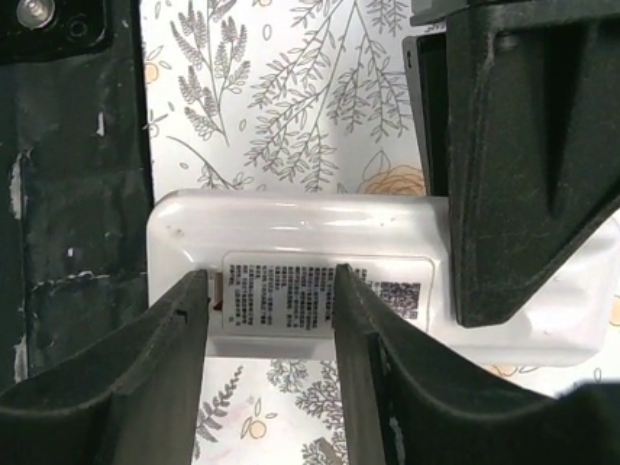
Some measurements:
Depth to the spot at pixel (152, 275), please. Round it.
Estimated at 15 centimetres.

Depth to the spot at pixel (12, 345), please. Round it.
Estimated at 26 centimetres.

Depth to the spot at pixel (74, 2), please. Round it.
Estimated at 27 centimetres.

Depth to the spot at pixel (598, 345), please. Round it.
Estimated at 17 centimetres.

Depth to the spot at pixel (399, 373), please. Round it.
Estimated at 8 centimetres.

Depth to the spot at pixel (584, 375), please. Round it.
Estimated at 25 centimetres.

